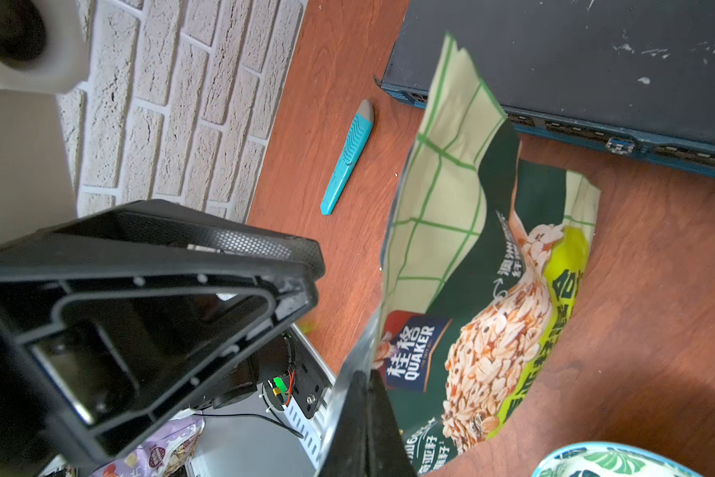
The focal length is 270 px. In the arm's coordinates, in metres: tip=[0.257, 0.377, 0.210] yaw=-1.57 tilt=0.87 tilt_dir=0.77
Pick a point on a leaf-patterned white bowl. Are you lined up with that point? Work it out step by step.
Leaf-patterned white bowl: pixel (587, 459)
Where the gripper would land if lowered vertically: (405, 370)
Offset right in the picture: about 0.053 m
Offset up in the picture: about -0.084 m
Picture right, in the arm's axes = (cos(yaw), sin(yaw)) = (cos(-1.57), sin(-1.57)) = (0.001, -1.000)
Picture up, in the arm's axes = (-sin(yaw), cos(yaw)) = (1.000, 0.001)
Move = offset right * picture right + offset up * picture up = 0.053 * (0.001, -1.000) + (-0.084) * (1.000, 0.001) = (-0.084, -0.053) m
New position = tip + move = (0.257, 0.377) + (-0.084, -0.053) = (0.173, 0.324) m
Distance to move = sqrt((-0.084)^2 + (-0.053)^2) = 0.099 m
Lined up (within 0.02 m)? 0.099 >= 0.02, so no
